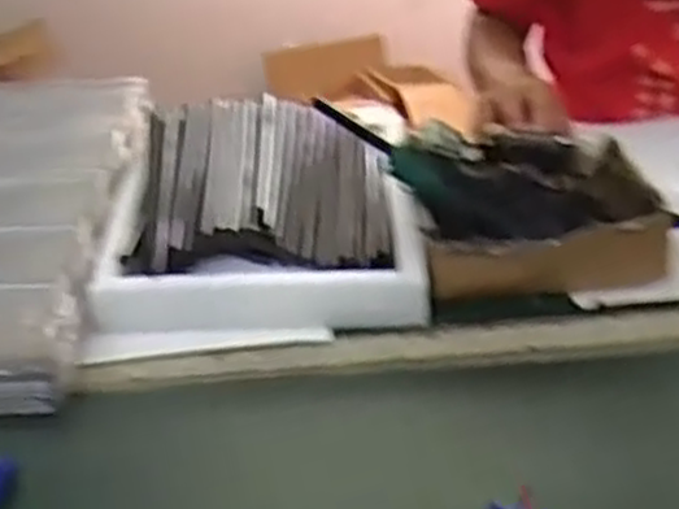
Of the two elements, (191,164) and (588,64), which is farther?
(588,64)

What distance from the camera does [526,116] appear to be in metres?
1.04

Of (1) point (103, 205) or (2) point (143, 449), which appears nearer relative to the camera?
(2) point (143, 449)

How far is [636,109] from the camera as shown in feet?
4.25

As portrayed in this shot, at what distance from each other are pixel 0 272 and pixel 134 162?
0.727 feet

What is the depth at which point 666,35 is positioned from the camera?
123.6 cm

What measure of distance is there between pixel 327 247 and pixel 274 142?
7.81 inches

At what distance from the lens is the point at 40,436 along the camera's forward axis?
74.9cm

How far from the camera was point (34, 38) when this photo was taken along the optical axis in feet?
7.83

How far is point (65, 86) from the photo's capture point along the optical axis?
1.24 m

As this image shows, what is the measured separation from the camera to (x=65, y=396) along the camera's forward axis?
2.489ft

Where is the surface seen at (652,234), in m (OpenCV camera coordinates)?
(0.256, -0.017, 0.829)

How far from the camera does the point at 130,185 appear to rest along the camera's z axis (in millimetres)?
955

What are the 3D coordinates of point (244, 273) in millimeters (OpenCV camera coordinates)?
(-82, 16, 843)

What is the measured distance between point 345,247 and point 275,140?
20.6 centimetres

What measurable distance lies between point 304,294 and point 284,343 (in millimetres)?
46

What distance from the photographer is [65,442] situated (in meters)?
0.76

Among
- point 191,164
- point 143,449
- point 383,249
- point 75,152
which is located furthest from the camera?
point 75,152

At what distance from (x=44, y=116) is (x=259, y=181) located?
40.8 centimetres

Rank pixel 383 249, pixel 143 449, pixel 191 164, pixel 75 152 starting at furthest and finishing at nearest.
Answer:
pixel 75 152 → pixel 191 164 → pixel 383 249 → pixel 143 449

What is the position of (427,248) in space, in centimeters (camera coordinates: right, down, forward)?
(7.4, -0.5, 83.7)

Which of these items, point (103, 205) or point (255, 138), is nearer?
point (103, 205)

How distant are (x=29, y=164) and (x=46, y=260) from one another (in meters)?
0.38
